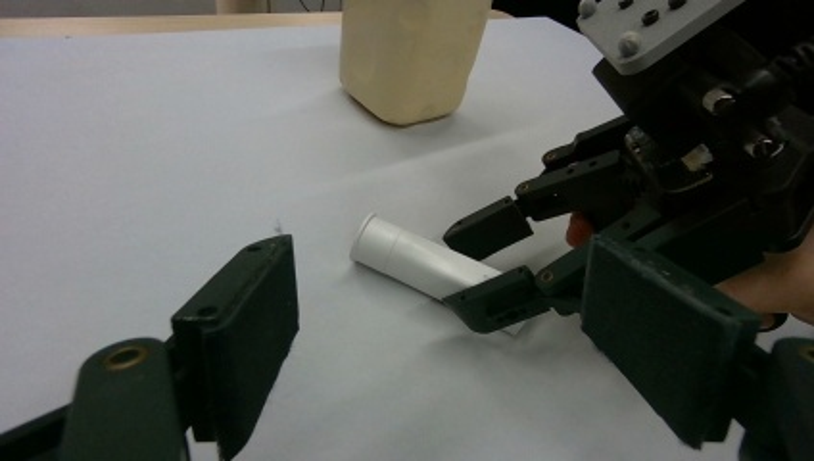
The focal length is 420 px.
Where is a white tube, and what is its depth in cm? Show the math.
Pixel: (430, 267)
Edges: (412, 287), (433, 242)
Size in the image = √((433 − 412)² + (287 − 242)²) = 50 px
Physical size ≈ 2.4 cm
Distance from the camera = focal length × physical size / size in the image = 420 × 2.4 / 50 = 20.2 cm
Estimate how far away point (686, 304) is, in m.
0.071
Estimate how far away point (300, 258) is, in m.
0.213
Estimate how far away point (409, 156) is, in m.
0.297
